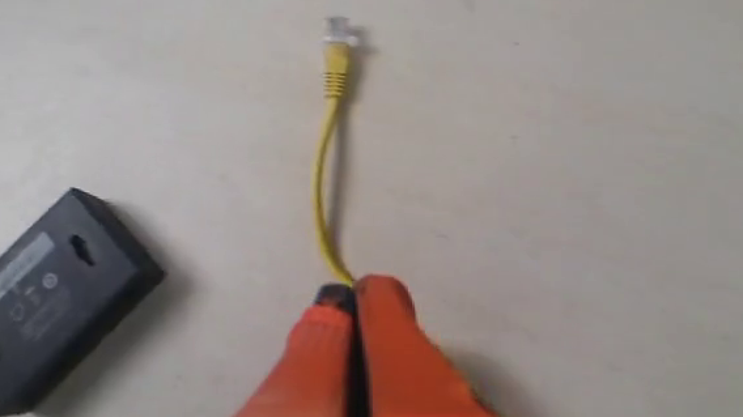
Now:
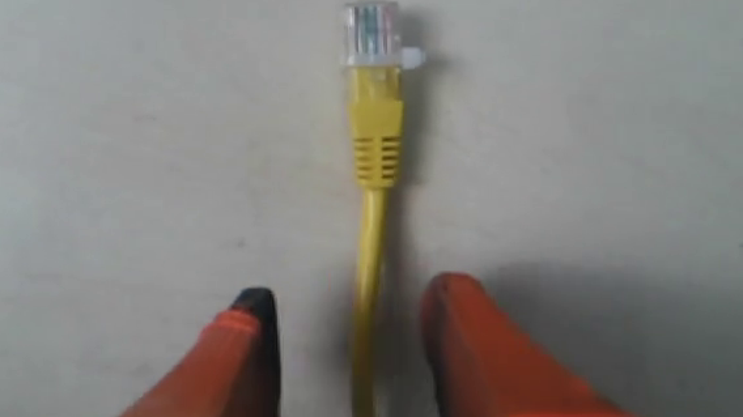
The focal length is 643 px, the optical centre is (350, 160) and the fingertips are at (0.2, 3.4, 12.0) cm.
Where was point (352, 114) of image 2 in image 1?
[324, 61]
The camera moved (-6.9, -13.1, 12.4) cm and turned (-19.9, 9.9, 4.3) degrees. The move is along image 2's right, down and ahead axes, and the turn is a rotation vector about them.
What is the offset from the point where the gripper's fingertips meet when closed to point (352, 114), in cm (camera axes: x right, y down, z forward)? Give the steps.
Match in image 1: (324, 61)
Lens distortion: small
Without the rotation = (324, 61) rotated by (19.9, -9.9, -4.3) degrees = (181, -190)
Disparity in y = -190 − 114 = -304 px
Pixels from centre = -190 − 160 = -350 px
Depth = (focal length × move down − pixels from centre × move ahead) / disparity = (643 × (-13.1) − (-350) × 12.4) / (-304) = (-8423.3 − (-4340)) / (-304) = -4083.3 / (-304) = 13.4 cm
Right of the camera = (x − centre x) × depth / focal length = (352 − 350) × 13.4 / 643 = 0.0 cm
Down from the camera = (y − centre y) × depth / focal length = (114 − 160) × 13.4 / 643 = -1.0 cm
From the fingertips = (right, down, depth) − fingertips = (0.0, -1.0, 13.4) − (0.2, 3.4, 12.0) = (-0.2, -4.4, 1.4) cm
If I closed now, would that point be between the fingertips? no
